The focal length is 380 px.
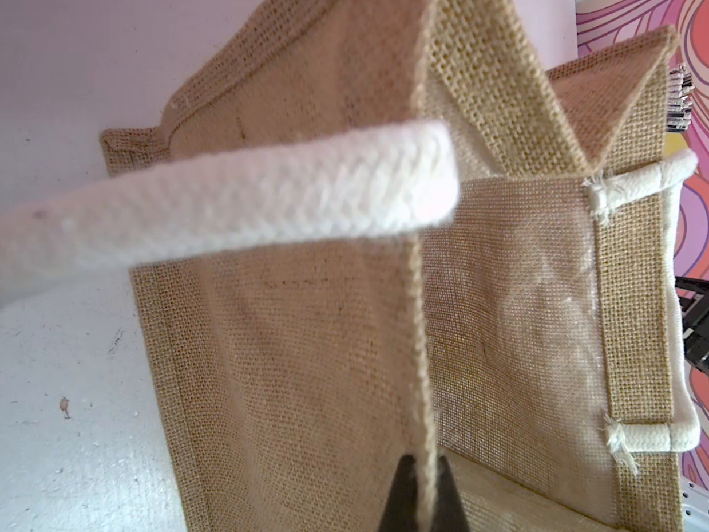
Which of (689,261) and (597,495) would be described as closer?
(597,495)

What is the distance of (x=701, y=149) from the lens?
60.5 cm

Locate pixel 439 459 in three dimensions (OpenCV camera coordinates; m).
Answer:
(0.020, 0.043, 0.088)

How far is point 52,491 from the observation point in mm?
224

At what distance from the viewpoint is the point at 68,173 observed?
8.88 inches

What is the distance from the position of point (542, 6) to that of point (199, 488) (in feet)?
2.54

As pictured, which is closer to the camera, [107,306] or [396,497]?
[396,497]

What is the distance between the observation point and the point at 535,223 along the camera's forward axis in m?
0.19

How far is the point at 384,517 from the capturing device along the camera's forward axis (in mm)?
74

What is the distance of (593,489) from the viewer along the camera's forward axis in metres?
0.18

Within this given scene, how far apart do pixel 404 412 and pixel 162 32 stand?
261 millimetres

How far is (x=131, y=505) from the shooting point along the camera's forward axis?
244 mm

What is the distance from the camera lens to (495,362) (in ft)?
0.70

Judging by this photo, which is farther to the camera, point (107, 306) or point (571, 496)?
point (107, 306)

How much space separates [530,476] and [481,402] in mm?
45

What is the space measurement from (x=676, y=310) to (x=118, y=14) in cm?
32.9

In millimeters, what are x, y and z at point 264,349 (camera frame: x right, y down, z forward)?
(-32, 29, 152)
